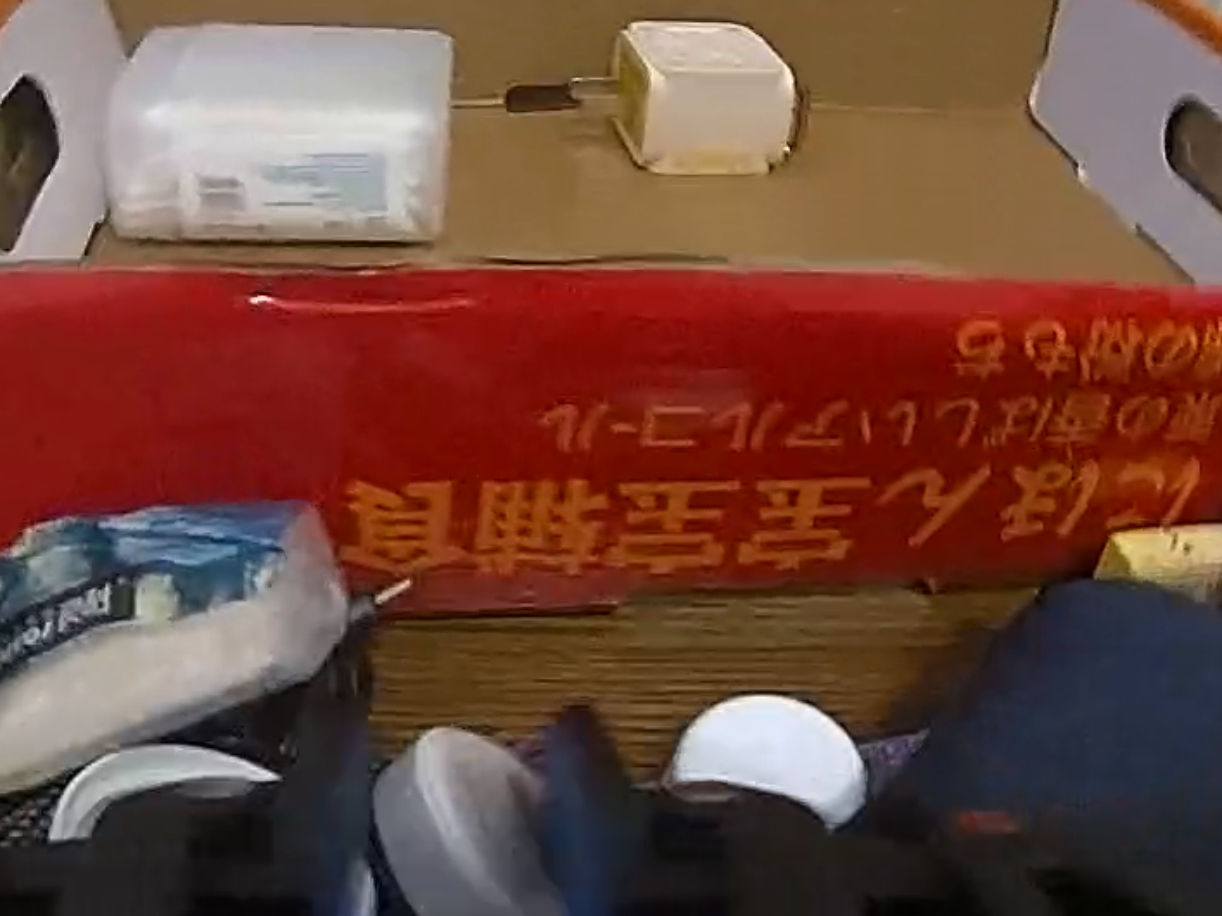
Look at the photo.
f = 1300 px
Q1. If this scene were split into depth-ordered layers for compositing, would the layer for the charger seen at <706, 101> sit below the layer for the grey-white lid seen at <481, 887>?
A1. Yes.

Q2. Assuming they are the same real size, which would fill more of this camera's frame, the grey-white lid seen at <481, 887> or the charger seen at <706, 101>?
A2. The grey-white lid.

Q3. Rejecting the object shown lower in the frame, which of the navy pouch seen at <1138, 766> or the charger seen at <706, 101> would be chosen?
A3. The charger.

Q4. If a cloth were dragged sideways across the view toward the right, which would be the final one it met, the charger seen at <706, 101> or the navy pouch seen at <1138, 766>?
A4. The navy pouch.

